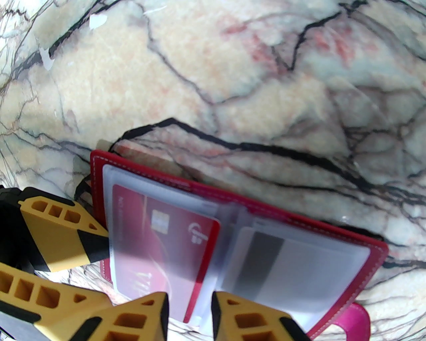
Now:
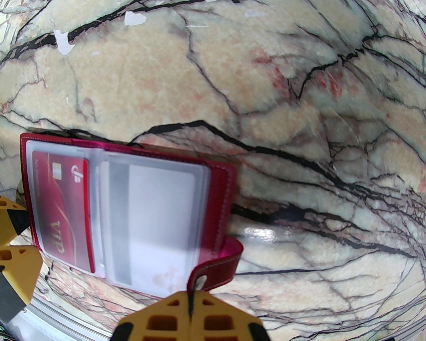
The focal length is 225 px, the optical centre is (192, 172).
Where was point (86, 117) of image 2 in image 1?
[71, 129]
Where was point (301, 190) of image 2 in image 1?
[309, 198]
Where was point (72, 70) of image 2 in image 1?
[55, 84]
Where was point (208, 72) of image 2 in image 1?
[171, 59]
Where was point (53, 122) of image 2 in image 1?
[48, 136]
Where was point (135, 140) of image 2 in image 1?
[112, 148]
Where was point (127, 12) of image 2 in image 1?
[91, 15]
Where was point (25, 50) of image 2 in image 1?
[21, 71]
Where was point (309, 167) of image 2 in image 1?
[318, 165]
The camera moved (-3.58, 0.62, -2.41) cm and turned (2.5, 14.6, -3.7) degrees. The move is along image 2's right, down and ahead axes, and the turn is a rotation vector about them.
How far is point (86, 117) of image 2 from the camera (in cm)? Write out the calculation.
In image 1: (71, 129)
Lens distortion: too large to triangulate
Depth by eye ≈ 12.5 cm
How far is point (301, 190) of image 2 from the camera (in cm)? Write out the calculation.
In image 1: (309, 198)
Lens distortion: too large to triangulate
Depth by eye ≈ 11.3 cm
